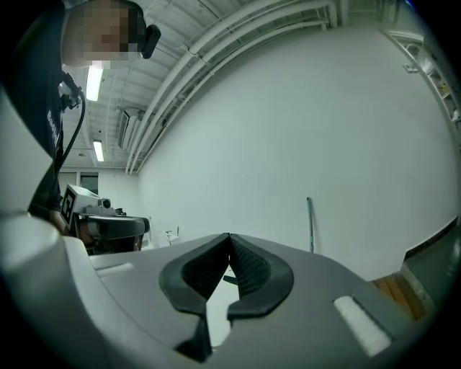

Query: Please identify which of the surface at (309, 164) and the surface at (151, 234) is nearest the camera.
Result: The nearer one is the surface at (309, 164).
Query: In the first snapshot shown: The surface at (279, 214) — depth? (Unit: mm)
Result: Depth: 724 mm.
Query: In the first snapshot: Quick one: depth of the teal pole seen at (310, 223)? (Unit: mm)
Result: It's 571 mm away.
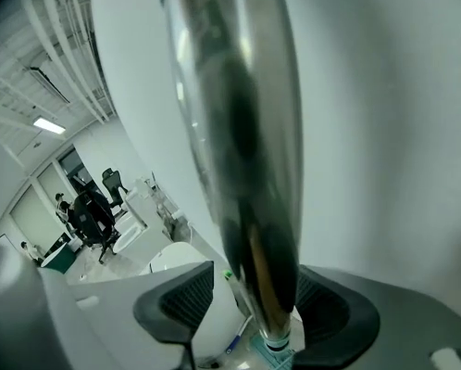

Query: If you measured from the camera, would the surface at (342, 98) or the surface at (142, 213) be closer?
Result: Looks like the surface at (342, 98).
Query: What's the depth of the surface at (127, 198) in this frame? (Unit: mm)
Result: Depth: 1033 mm.
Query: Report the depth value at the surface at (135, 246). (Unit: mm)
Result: Roughly 1107 mm from the viewpoint.
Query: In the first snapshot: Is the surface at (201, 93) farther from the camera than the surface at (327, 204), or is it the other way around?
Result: I'd go with the surface at (201, 93).
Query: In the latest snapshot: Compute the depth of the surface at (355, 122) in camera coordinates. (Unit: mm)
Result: Roughly 44 mm from the viewpoint.
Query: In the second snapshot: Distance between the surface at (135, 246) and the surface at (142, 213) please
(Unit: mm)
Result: Somewhere around 322 mm.
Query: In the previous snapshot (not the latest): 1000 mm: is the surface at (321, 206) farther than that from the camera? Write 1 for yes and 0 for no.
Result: 0
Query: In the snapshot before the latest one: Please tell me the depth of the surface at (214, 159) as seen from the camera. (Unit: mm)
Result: 1080 mm, roughly.
